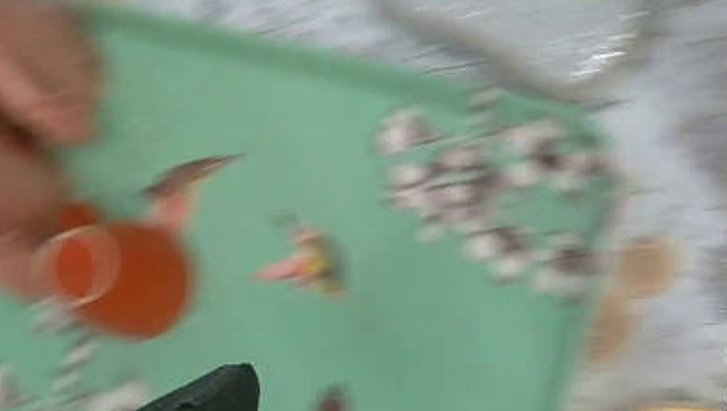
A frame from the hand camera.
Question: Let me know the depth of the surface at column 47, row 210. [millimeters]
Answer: About 466 mm.

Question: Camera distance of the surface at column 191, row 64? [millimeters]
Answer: About 487 mm.

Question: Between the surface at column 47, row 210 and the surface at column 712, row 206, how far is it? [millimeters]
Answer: About 351 mm.

